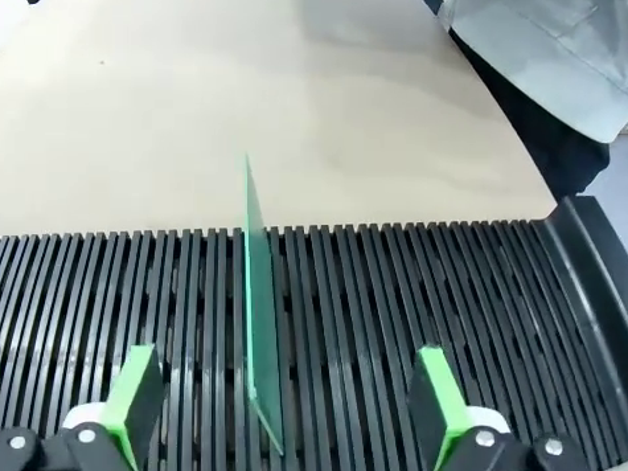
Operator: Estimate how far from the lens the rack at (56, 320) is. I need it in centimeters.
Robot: About 23.5 centimeters.
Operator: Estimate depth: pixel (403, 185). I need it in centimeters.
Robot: Looks like 35.5 centimeters.
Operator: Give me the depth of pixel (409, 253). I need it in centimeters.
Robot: Roughly 28.7 centimeters from the viewpoint.
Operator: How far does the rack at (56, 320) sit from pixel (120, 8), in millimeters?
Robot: Roughly 504 millimeters in a straight line.
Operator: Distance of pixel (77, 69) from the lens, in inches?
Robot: Roughly 17.8 inches from the viewpoint.
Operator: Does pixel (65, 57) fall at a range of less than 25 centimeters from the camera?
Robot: no
